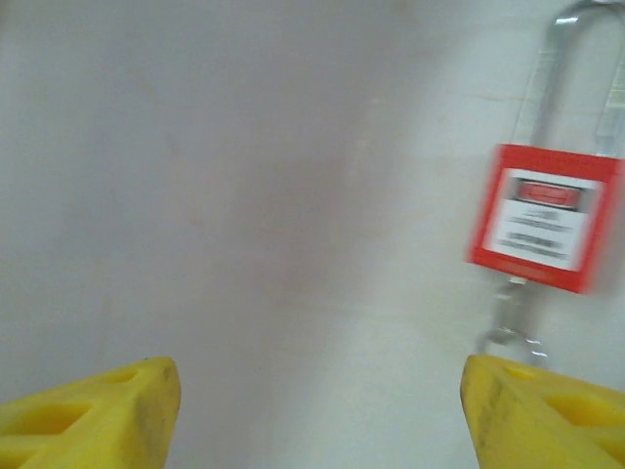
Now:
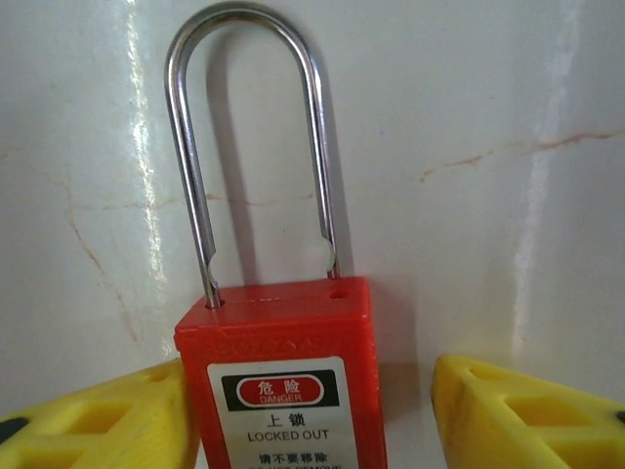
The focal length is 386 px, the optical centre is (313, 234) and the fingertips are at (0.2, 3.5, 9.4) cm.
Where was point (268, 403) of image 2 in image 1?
[534, 199]
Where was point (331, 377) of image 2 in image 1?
[588, 193]
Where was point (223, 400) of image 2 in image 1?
[506, 191]
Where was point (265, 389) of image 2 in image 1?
[537, 191]
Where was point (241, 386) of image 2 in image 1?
[522, 185]
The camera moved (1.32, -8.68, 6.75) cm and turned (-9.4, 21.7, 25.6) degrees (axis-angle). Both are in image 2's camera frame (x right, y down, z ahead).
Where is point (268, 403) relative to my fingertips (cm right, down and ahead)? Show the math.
Same point in image 1: (534, 199)
Lens distortion: small
Corrected for the turn = (534, 199) rotated by (9.4, -21.7, -25.6) degrees = (331, 87)
Disparity in y = 87 - 403 = -316 px
Pixels from centre = 87 - 234 = -147 px
Depth = (focal length × move down - pixels from centre × move ahead) / disparity = (386 × (-8.68) - (-147) × 6.75) / (-316) = (-3350.48 - (-992.25)) / (-316) = -2358.23 / (-316) = 7.5 cm
Right of the camera = (x - centre x) × depth / focal length = (268 - 313) × 7.5 / 386 = -0.9 cm
Down from the camera = (y - centre y) × depth / focal length = (403 - 234) × 7.5 / 386 = 3.3 cm
Offset = (right, down, depth) - fingertips = (-0.9, 3.3, 7.5) - (0.2, 3.5, 9.4) = (-1.1, -0.2, -1.9) cm
If I closed now, would that point be between the fingertips? maybe
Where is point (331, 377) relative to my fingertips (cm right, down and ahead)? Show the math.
Same point in image 1: (588, 193)
Lens distortion: small
Corrected for the turn = (588, 193) rotated by (9.4, -21.7, -25.6) degrees = (369, 66)
Disparity in y = 66 - 377 = -311 px
Pixels from centre = 66 - 234 = -168 px
Depth = (focal length × move down - pixels from centre × move ahead) / disparity = (386 × (-8.68) - (-168) × 6.75) / (-311) = (-3350.48 - (-1134)) / (-311) = -2216.48 / (-311) = 7.1 cm
Right of the camera = (x - centre x) × depth / focal length = (331 - 313) × 7.1 / 386 = 0.3 cm
Down from the camera = (y - centre y) × depth / focal length = (377 - 234) × 7.1 / 386 = 2.6 cm
Offset = (right, down, depth) - fingertips = (0.3, 2.6, 7.1) - (0.2, 3.5, 9.4) = (0.1, -0.9, -2.3) cm
If I closed now, would that point be between the fingertips? maybe
